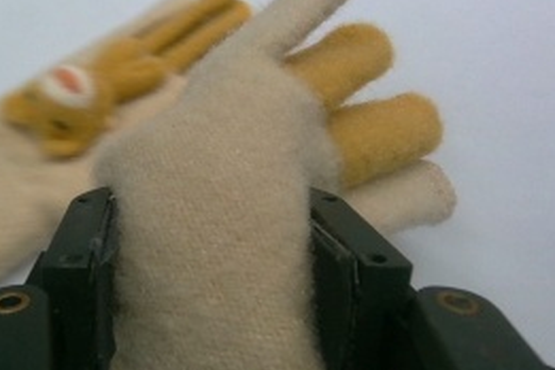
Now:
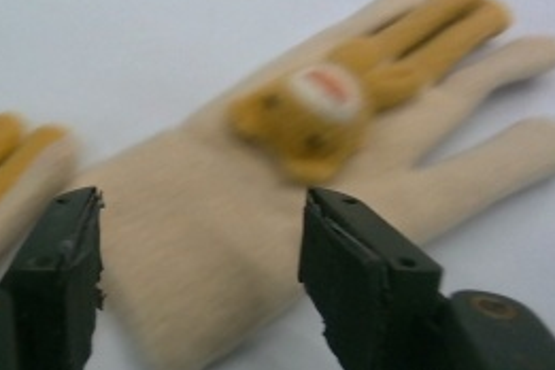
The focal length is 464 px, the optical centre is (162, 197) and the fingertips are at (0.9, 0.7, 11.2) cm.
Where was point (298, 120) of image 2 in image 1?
[47, 109]
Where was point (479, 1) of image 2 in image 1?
[229, 2]
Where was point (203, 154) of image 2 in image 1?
out of view
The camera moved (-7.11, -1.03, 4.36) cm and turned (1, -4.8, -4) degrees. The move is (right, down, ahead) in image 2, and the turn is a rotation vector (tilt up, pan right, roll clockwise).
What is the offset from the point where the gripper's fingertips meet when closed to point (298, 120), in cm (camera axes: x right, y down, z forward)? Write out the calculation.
Same point in image 1: (47, 109)
Lens distortion: small
With the camera's turn undone = (47, 109) rotated by (-1, 4.8, 4) degrees = (94, 112)
Shift in x = 94 - 298 = -204 px
Pixels from centre = 94 - 162 = -68 px
Depth = (focal length × move right - pixels from centre × move ahead) / shift = (464 × (-7.11) - (-68) × 4.36) / (-204) = (-3299.04 - (-296.48)) / (-204) = -3002.56 / (-204) = 14.7 cm
Right of the camera = (x - centre x) × depth / focal length = (298 - 162) × 14.7 / 464 = 4.3 cm
Down from the camera = (y - centre y) × depth / focal length = (120 - 197) × 14.7 / 464 = -2.4 cm
From the fingertips = (right, down, depth) - fingertips = (4.3, -2.4, 14.7) - (0.9, 0.7, 11.2) = (3.4, -3.1, 3.5) cm
Between the fingers? no
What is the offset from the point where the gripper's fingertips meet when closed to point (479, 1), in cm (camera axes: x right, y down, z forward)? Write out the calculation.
Same point in image 1: (229, 2)
Lens distortion: small
With the camera's turn undone = (229, 2) rotated by (-1, 4.8, 4) degrees = (282, 15)
Shift in x = 282 - 479 = -197 px
Pixels from centre = 282 - 162 = 120 px
Depth = (focal length × move right - pixels from centre × move ahead) / shift = (464 × (-7.11) - 120 × 4.36) / (-197) = (-3299.04 - 523.2) / (-197) = -3822.24 / (-197) = 19.4 cm
Right of the camera ≈ 13.4 cm
Down from the camera ≈ -8.3 cm
From the fingertips = (right, down, depth) - fingertips = (13.4, -8.3, 19.4) - (0.9, 0.7, 11.2) = (12.5, -9.0, 8.2) cm
Between the fingers? no
